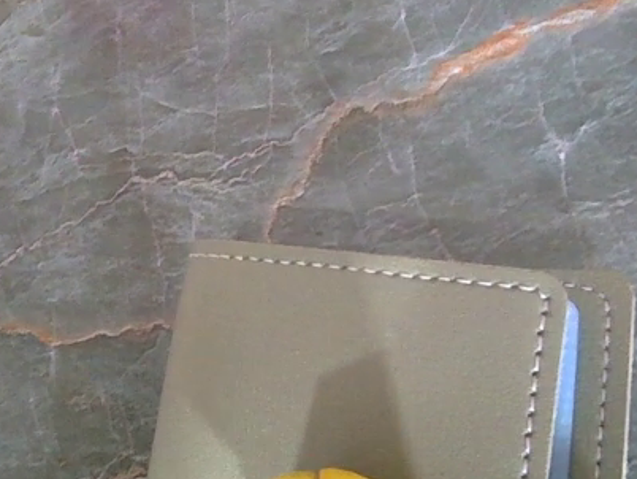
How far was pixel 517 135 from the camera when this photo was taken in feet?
0.383

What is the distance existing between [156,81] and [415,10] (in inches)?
2.62

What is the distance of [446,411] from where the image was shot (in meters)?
0.092

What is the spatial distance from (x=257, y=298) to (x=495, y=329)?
0.041m

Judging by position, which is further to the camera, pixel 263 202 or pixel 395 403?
pixel 263 202

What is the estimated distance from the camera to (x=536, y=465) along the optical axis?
0.086m

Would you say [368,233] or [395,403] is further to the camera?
[368,233]

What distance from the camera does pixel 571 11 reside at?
0.391 feet

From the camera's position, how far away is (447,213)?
0.118 metres

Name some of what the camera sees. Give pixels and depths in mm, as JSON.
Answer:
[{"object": "grey marble table", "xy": [51, 91], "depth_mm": 172}, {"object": "card holder", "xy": [365, 376], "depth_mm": 98}, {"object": "thin blue strip", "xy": [564, 405], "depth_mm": 91}]

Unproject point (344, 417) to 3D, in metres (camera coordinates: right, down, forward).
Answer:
(0.004, 0.028, 0.097)

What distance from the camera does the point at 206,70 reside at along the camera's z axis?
0.498 ft

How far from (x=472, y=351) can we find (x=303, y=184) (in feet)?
0.182

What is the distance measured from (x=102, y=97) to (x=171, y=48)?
0.075ft

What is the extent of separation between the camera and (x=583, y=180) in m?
0.110

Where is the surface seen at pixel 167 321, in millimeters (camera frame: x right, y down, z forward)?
(-34, 18, 137)

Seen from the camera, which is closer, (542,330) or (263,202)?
(542,330)

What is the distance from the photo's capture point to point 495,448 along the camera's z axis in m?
0.088
